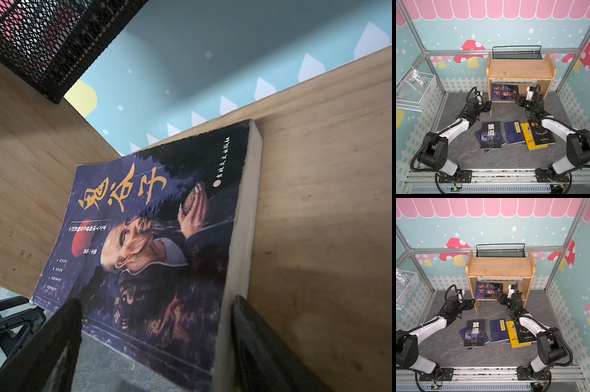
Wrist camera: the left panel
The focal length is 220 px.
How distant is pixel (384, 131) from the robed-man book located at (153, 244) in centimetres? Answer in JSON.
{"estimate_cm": 13.4}
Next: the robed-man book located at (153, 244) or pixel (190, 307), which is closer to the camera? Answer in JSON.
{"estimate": "pixel (190, 307)"}
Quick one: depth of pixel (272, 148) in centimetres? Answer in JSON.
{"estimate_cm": 16.3}
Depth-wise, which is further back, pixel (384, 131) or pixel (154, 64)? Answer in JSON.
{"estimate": "pixel (154, 64)"}
